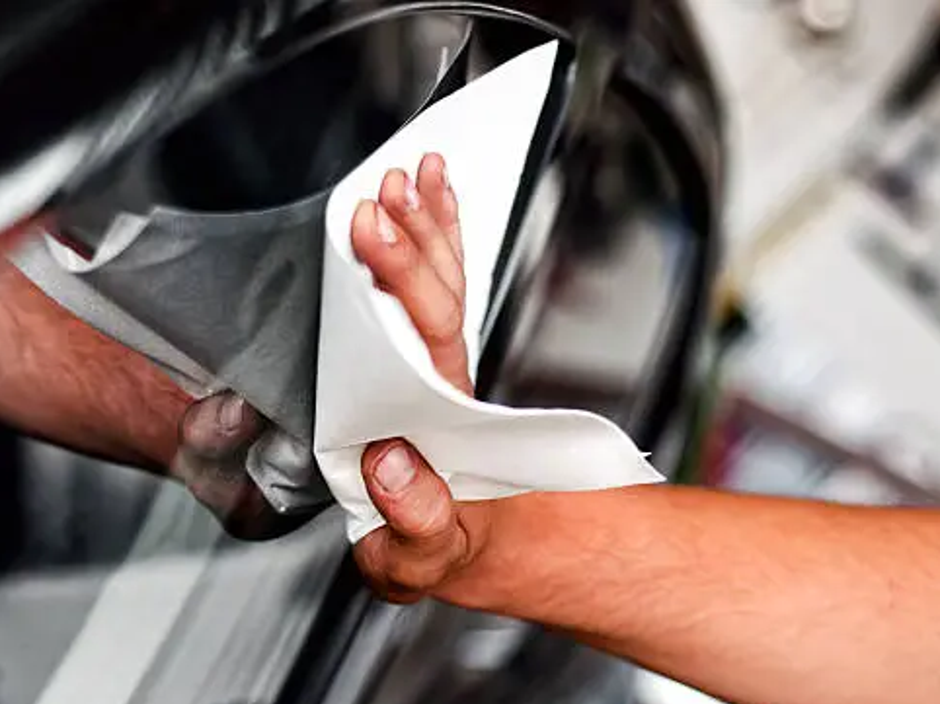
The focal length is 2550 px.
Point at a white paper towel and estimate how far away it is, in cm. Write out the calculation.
Position in the image: (396, 353)
Edges: (451, 96), (459, 498)
Size in the image = √((459 − 451)² + (498 − 96)²) = 402 px
True size ≈ 17.0 cm
Distance from the camera = focal length × true size / size in the image = 2550 × 17.0 / 402 = 107.8 cm
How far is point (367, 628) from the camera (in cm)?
132.2
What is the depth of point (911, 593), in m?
1.416
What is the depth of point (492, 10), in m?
1.128
